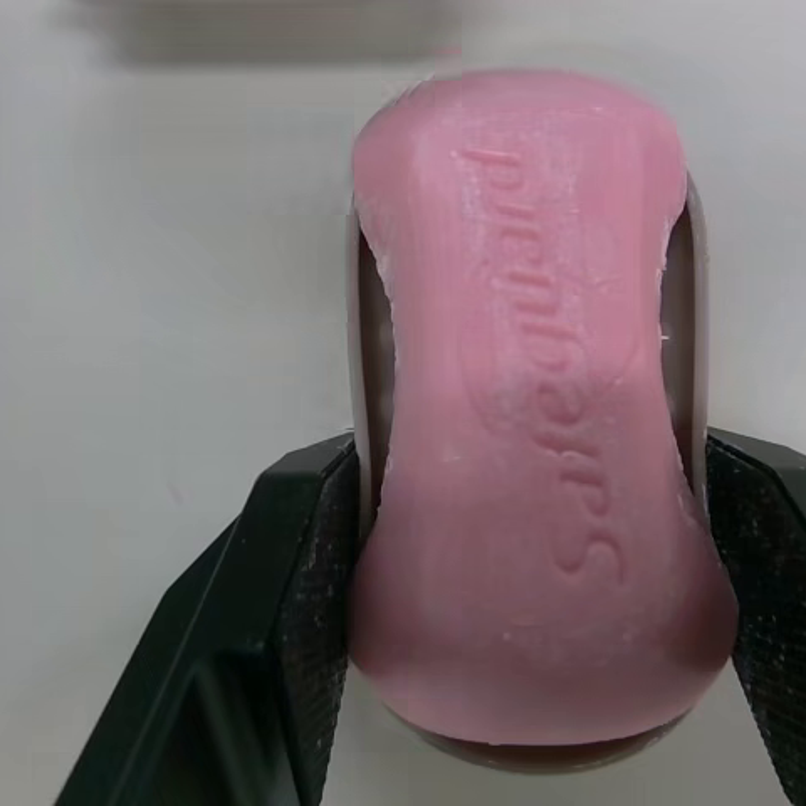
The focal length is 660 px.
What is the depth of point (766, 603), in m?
0.07
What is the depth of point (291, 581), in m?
0.06
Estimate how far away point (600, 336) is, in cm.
7.8
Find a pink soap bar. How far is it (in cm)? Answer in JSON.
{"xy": [546, 600], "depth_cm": 7.1}
